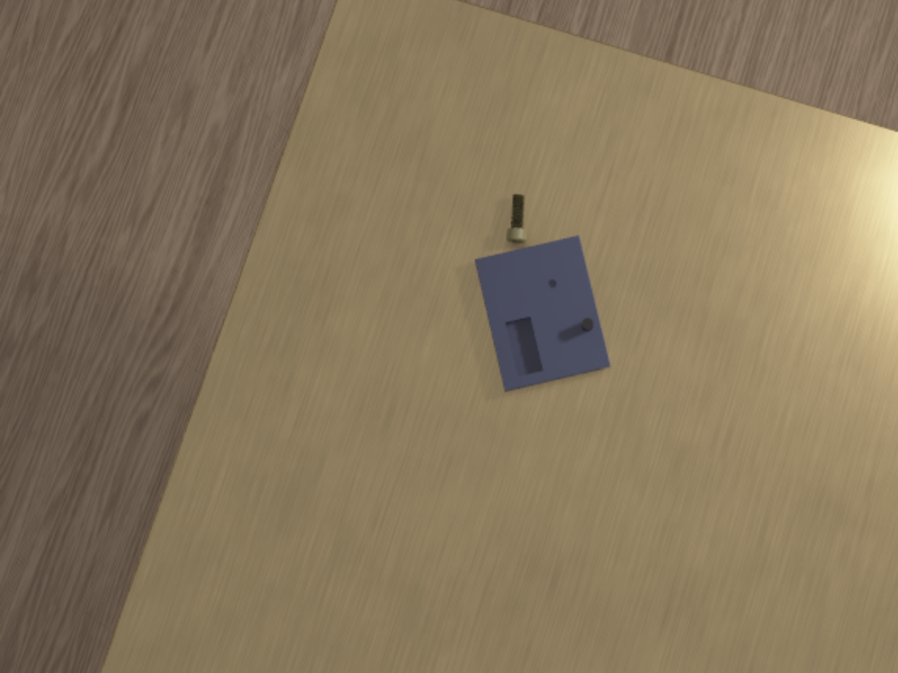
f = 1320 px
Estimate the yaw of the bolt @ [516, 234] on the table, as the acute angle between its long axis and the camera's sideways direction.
86°
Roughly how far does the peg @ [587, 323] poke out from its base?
1.4 cm
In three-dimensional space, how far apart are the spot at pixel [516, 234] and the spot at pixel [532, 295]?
4.9 cm
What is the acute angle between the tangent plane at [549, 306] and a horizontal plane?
0°
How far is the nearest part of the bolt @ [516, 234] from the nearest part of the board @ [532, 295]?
0.5 cm
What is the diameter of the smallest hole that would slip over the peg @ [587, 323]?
0.9 cm
